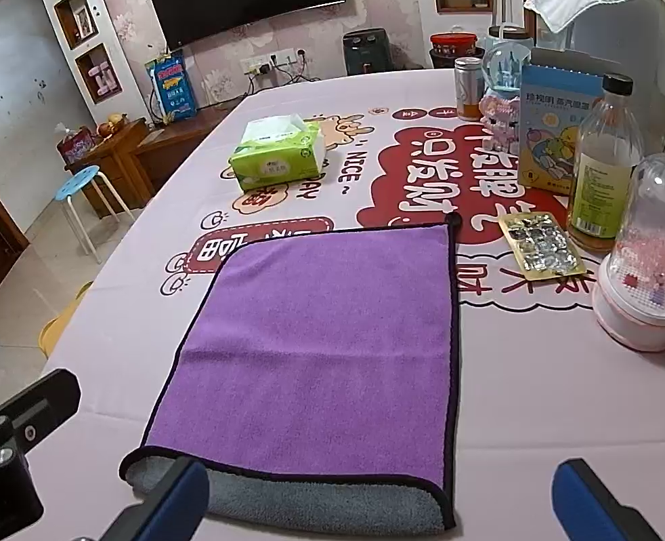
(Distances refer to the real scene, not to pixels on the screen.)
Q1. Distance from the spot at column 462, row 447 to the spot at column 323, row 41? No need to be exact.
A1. 231 centimetres

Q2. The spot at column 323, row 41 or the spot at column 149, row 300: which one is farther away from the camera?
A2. The spot at column 323, row 41

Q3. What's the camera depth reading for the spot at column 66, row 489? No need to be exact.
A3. 34 centimetres

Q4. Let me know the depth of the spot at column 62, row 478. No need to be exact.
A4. 35 centimetres

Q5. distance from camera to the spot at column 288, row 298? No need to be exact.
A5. 45 centimetres

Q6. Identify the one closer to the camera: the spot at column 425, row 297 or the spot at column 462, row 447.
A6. The spot at column 462, row 447

